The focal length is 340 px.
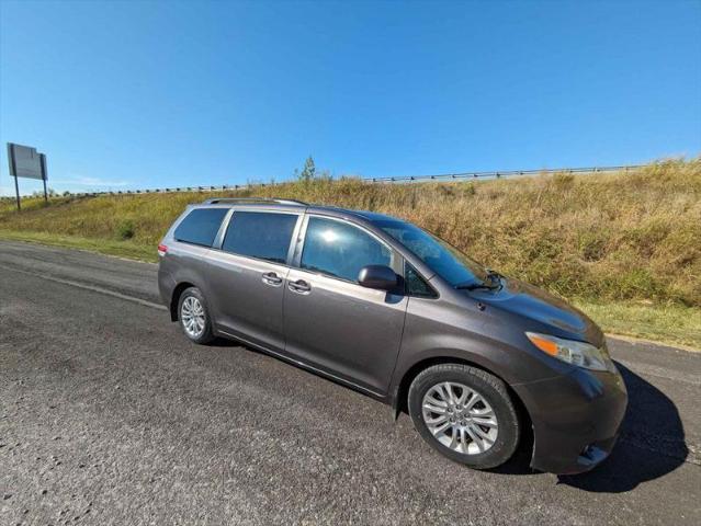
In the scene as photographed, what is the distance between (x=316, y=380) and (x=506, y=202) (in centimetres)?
1087

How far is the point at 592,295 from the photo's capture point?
7984 millimetres

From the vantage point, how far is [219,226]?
4.08 metres

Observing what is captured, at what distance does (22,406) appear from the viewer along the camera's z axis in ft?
9.15

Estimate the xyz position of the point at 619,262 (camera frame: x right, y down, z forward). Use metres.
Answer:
(6.61, -0.01, 8.26)

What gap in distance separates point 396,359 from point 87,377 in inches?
120

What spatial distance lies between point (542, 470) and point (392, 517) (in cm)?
107

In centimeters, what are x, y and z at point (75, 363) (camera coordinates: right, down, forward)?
(-293, 107, 358)

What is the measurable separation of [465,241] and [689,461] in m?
8.62

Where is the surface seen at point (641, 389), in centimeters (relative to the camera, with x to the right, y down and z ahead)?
(307, 134, 354)

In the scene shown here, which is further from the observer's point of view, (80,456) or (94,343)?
(94,343)

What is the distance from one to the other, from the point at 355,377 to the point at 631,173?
15383mm

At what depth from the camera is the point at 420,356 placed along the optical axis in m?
2.53

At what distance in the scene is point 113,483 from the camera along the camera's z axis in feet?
6.66

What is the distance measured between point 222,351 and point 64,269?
795cm

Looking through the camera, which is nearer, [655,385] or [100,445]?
[100,445]

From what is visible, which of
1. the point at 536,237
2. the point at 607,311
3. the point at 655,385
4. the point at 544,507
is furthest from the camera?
the point at 536,237

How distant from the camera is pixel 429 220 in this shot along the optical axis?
1180 centimetres

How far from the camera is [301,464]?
229 cm

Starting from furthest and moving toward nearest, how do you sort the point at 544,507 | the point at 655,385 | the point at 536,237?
1. the point at 536,237
2. the point at 655,385
3. the point at 544,507

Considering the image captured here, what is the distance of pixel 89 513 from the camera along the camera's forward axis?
182 cm

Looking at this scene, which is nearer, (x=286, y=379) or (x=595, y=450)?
(x=595, y=450)

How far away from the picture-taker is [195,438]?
2.48m
